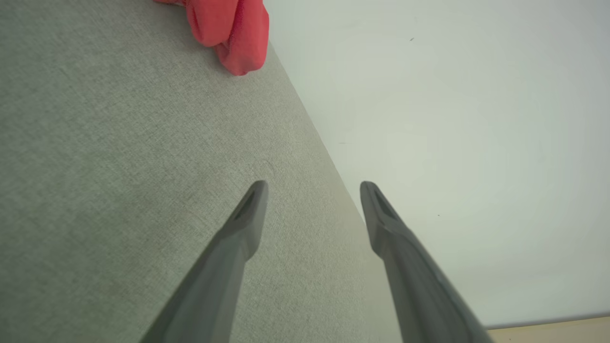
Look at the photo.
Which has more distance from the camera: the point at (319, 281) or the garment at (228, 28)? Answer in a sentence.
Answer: Seen from the camera, of the garment at (228, 28) and the point at (319, 281) the further one is the point at (319, 281).
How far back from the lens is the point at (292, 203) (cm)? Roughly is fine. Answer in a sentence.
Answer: The depth of the point at (292, 203) is 27 cm.
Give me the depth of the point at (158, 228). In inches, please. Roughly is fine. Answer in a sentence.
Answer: From where the picture was taken, the point at (158, 228) is about 6 in away.
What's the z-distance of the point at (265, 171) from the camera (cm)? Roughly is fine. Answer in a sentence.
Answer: In camera coordinates, the point at (265, 171) has a depth of 24 cm.
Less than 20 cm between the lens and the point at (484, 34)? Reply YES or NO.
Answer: NO
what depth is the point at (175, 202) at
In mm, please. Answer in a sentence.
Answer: Relative to the camera, the point at (175, 202) sits at a depth of 153 mm.
